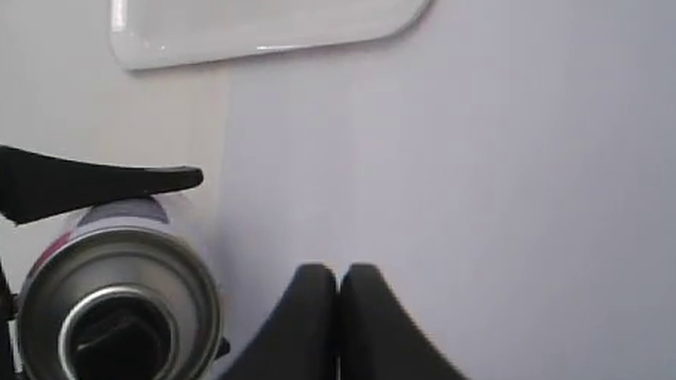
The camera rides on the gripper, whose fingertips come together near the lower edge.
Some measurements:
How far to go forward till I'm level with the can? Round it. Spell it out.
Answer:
Ten centimetres.
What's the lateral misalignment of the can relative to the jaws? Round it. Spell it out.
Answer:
Left by seven centimetres.
